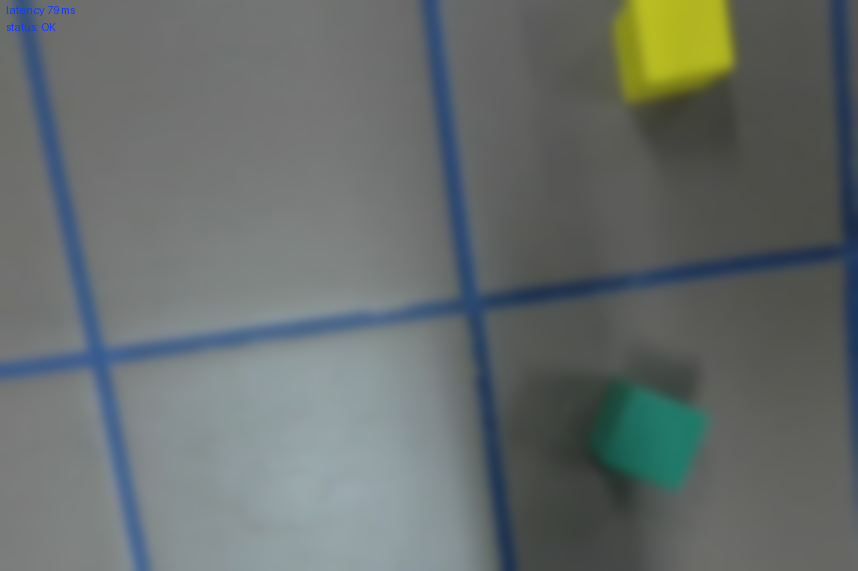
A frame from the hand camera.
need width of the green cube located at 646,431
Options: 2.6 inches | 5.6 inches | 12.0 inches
2.6 inches

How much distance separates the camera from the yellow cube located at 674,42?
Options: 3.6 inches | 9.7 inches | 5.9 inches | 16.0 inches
16.0 inches

